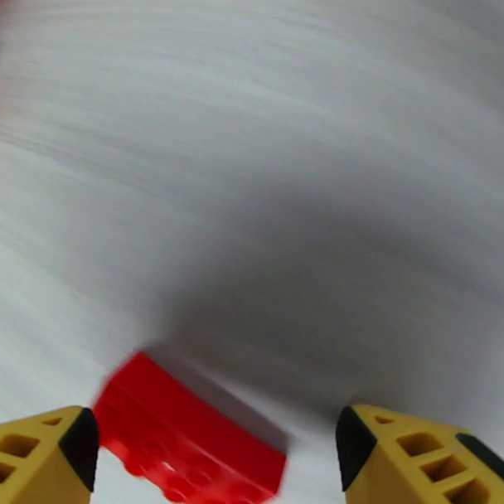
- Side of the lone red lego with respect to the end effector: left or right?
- Left.
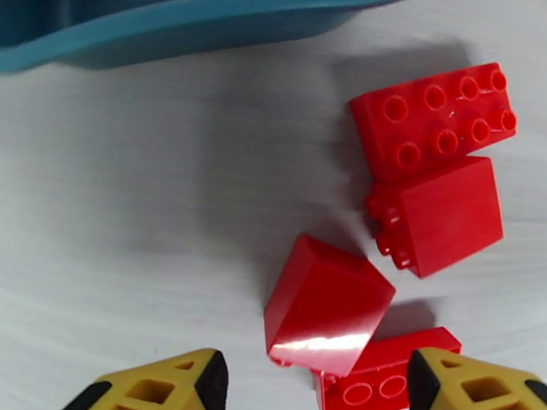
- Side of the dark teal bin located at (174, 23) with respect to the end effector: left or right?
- Left.
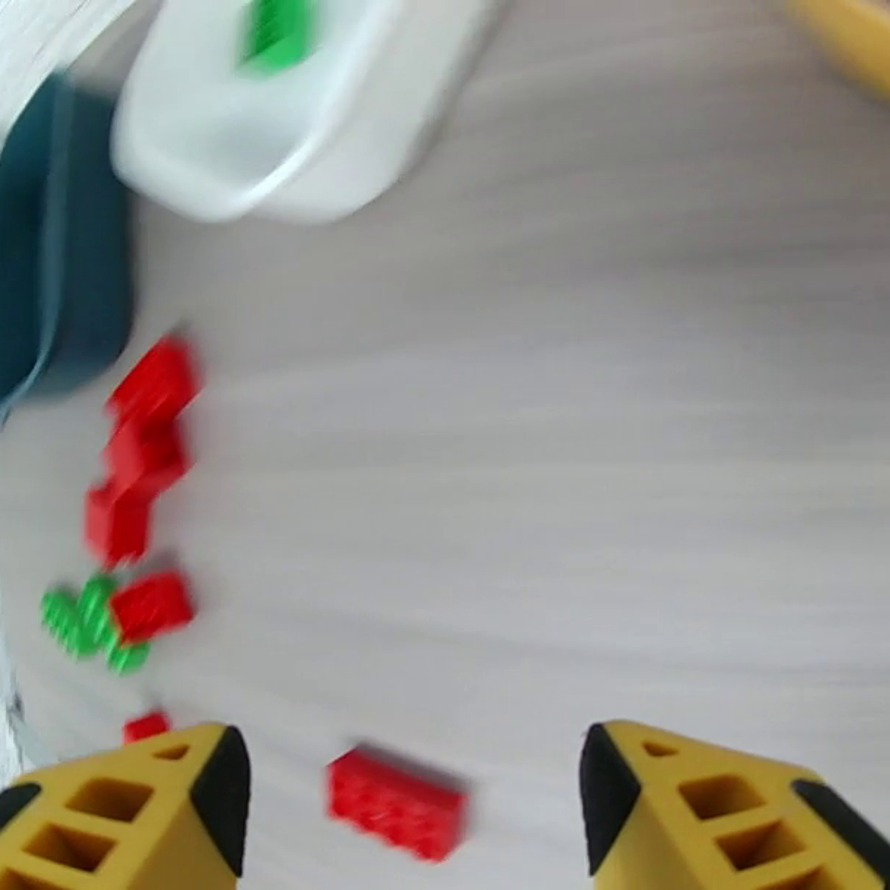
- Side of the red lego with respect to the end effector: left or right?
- Left.
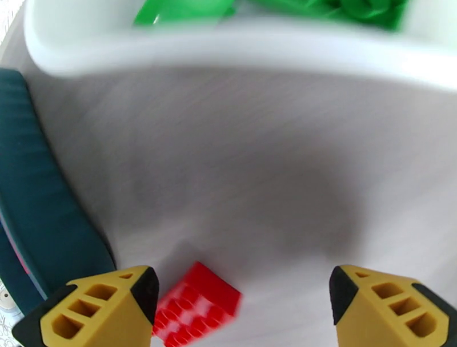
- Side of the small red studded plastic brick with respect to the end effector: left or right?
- Left.
